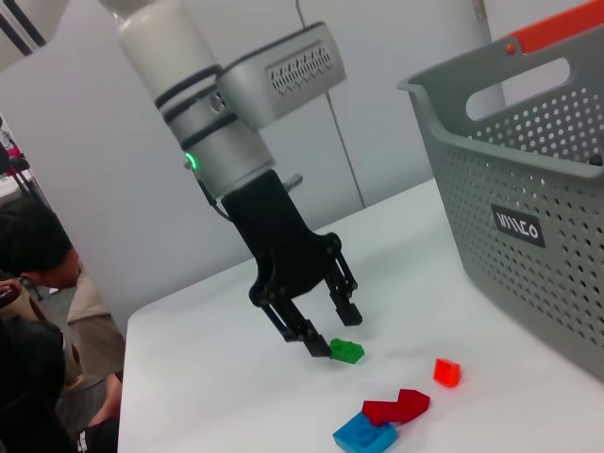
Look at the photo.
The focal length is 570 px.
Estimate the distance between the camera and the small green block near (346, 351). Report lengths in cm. 50.1
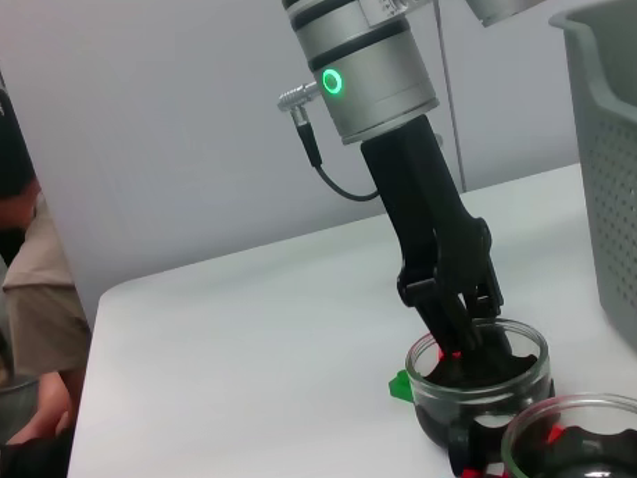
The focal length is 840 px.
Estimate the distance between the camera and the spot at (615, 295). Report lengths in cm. 50.9
